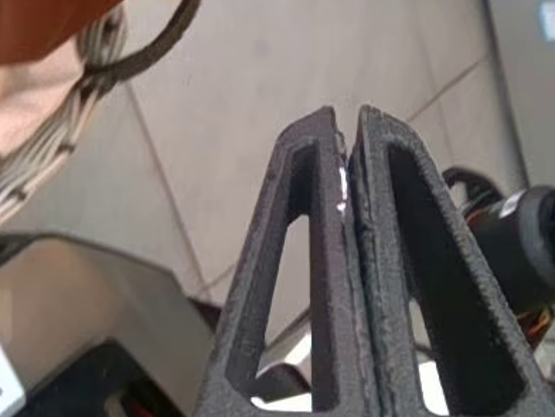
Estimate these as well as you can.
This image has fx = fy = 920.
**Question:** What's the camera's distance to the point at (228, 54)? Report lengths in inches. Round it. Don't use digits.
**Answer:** forty-six inches

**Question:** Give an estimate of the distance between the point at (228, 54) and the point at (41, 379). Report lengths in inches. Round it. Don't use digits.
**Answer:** twenty-four inches

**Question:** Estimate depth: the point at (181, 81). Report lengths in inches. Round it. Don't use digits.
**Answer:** forty-three inches

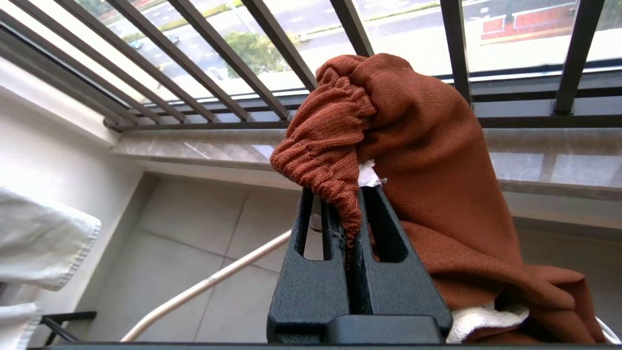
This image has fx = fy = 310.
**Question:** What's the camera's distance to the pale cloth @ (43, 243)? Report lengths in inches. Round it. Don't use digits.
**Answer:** twenty-seven inches

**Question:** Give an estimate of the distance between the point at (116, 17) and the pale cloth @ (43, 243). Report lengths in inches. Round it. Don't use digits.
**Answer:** twenty inches

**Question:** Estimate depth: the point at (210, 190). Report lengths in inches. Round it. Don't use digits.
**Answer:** forty-nine inches

